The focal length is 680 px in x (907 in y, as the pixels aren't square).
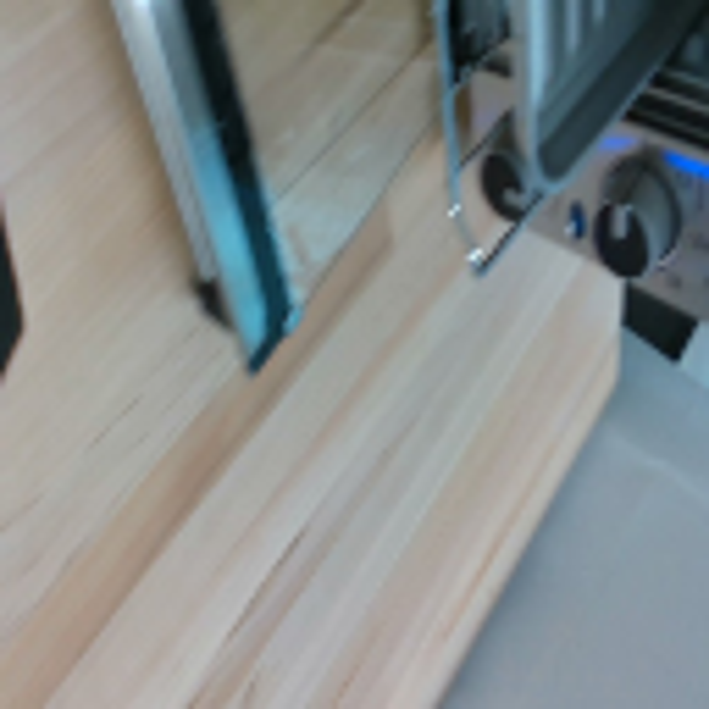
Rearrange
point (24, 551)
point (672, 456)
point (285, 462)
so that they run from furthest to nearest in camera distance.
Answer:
point (672, 456) → point (285, 462) → point (24, 551)

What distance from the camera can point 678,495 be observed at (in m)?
0.73

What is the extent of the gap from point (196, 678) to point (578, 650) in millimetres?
428

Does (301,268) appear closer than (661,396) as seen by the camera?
Yes

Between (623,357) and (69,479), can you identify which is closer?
(69,479)

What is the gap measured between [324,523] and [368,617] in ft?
0.33

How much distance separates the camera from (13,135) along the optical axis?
0.764 feet

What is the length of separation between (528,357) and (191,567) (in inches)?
13.08

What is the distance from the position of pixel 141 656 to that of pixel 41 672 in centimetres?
5.2

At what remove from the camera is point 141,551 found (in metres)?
0.32

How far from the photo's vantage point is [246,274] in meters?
0.28

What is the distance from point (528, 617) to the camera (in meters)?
0.69

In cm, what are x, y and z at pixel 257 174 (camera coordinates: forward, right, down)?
(26.9, -3.8, -5.2)

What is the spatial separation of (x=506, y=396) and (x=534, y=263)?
0.282 feet

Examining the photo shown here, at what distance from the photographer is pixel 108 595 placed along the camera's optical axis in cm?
31.5

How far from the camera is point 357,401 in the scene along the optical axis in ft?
1.36

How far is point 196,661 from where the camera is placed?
37.2 cm

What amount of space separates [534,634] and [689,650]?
143 millimetres

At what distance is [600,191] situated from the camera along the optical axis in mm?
349

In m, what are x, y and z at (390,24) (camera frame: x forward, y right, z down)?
(0.349, 0.018, -0.125)

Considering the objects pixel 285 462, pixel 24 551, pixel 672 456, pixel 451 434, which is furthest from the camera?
pixel 672 456

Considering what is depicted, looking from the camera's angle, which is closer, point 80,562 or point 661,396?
point 80,562

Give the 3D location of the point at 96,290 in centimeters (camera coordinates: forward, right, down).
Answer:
(27.1, -10.2, -1.8)
